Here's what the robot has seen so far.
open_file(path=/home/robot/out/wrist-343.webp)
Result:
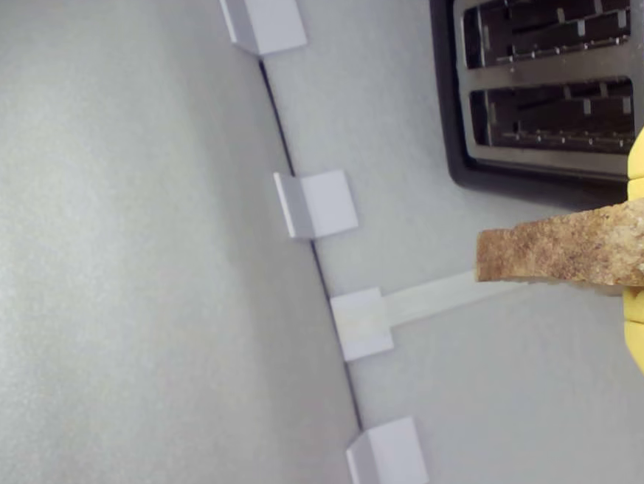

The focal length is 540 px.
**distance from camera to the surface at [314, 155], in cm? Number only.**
63.4

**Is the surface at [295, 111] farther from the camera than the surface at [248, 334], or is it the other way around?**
surface at [295, 111]

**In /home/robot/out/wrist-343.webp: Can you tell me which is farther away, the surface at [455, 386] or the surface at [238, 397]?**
surface at [455, 386]

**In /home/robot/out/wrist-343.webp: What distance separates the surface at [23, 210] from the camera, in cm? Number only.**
40.2

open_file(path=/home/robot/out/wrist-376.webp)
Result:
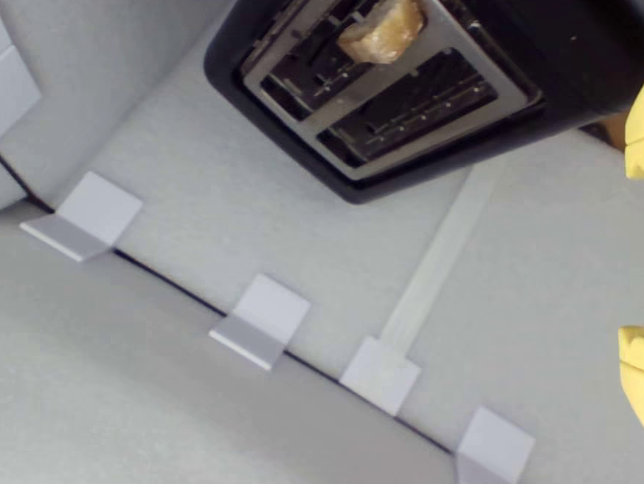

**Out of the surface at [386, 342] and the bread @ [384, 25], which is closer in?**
bread @ [384, 25]

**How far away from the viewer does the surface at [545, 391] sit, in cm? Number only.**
61.2

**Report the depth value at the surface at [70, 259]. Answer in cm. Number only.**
53.7

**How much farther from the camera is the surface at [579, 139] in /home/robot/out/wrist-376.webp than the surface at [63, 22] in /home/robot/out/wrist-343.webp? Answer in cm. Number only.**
28.3

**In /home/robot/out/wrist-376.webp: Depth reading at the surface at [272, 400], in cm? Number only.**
51.8

